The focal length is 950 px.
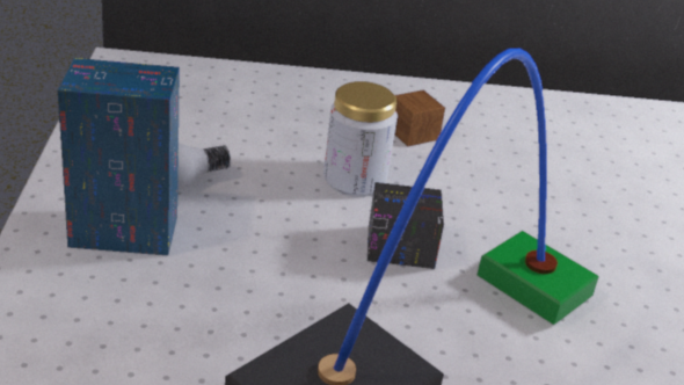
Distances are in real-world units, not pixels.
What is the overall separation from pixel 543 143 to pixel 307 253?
0.791ft

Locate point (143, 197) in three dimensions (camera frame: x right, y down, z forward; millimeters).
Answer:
(-176, 5, 833)

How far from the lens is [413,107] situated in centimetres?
106.1

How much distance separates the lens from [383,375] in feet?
2.27

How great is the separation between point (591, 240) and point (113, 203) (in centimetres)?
47.4

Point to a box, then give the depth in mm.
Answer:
[417, 230], 873 mm

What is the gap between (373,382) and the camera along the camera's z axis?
0.69m

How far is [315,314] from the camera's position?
0.83 meters

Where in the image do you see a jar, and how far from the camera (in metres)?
[359,137], 0.938 metres

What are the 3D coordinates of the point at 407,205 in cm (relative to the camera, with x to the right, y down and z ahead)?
(4.3, 0.9, 62.9)

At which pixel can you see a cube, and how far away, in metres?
[417, 117], 1.056 metres

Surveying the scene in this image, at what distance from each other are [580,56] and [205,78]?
51.4cm

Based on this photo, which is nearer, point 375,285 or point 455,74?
point 375,285

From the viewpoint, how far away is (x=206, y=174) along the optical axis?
0.99 m

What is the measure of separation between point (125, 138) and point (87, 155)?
1.55 inches

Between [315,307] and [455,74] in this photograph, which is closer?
[315,307]

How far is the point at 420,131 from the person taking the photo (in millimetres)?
1071

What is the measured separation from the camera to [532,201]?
1.01 meters

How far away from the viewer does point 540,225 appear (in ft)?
2.82
